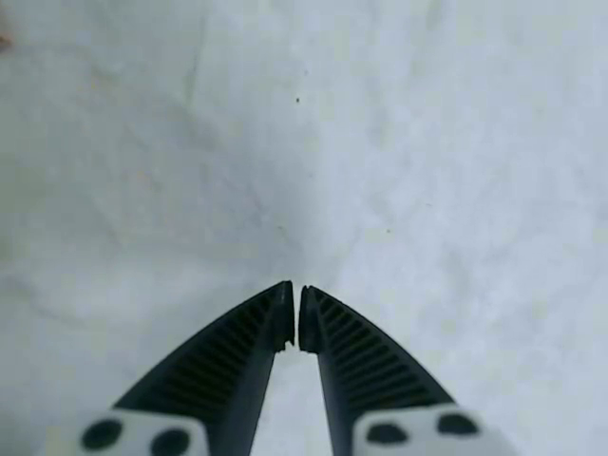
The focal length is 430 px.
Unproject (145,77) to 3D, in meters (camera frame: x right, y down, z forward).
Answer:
(-0.046, -0.041, 0.117)

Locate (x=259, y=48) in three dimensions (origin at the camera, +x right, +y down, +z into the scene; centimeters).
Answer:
(-1.5, -4.8, 11.6)

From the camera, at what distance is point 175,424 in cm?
7.2

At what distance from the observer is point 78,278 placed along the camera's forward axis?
13.1 centimetres

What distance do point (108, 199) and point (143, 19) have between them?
0.050 metres

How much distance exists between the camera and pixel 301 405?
146mm

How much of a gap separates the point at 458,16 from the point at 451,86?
1.8cm

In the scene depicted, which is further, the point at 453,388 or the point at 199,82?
the point at 453,388

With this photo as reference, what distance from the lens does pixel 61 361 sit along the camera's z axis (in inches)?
5.44

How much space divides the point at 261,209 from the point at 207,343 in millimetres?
44

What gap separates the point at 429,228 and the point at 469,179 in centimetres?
1.9

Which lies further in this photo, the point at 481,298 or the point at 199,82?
the point at 481,298

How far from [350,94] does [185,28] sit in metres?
0.047

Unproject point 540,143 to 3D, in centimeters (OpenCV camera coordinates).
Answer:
(6.6, -2.5, 12.6)

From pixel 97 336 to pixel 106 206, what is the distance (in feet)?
0.141

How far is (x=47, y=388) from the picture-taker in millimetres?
140

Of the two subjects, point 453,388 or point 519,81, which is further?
point 453,388

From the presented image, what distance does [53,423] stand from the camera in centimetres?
14.4

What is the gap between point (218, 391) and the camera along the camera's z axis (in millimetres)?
85

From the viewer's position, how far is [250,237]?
5.10 inches

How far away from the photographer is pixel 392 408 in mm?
82
